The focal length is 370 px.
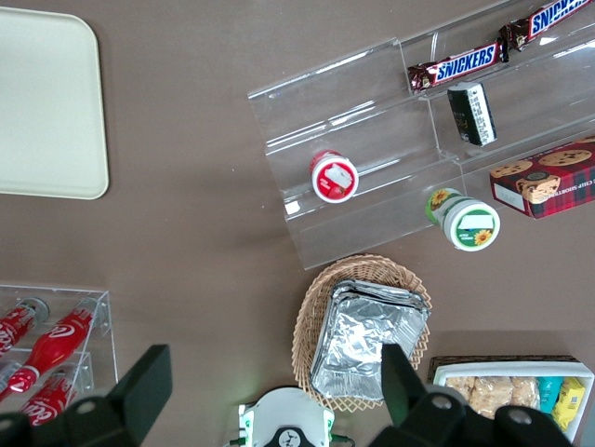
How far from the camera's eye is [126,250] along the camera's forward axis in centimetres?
61.6

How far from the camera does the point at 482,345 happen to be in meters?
0.700

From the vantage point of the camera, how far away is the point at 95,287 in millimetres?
633

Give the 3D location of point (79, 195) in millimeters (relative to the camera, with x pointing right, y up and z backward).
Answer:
(-349, 40, -579)

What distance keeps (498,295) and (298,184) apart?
1.361 ft

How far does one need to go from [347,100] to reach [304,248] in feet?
0.754

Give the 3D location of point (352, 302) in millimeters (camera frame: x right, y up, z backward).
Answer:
(77, -126, -572)

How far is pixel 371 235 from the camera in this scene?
20.46 inches

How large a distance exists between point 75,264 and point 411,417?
666 mm

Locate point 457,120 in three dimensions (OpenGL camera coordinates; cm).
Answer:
(19.5, 12.6, -46.8)

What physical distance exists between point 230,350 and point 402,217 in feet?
1.310

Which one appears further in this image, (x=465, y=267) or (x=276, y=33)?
(x=465, y=267)

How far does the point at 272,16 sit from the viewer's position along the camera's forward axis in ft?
1.691

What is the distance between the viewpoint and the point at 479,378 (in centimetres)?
68.9

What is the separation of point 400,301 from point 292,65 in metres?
0.391

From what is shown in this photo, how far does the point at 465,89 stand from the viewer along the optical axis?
0.416m

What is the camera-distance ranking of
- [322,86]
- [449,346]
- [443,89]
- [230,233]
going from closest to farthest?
1. [443,89]
2. [322,86]
3. [230,233]
4. [449,346]

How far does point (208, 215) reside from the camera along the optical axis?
603 millimetres

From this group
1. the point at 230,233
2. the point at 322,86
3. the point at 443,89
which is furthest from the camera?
the point at 230,233

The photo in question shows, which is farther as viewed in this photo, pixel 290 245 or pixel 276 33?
pixel 290 245

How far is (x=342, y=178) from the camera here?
416 millimetres

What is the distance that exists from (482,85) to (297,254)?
0.368m
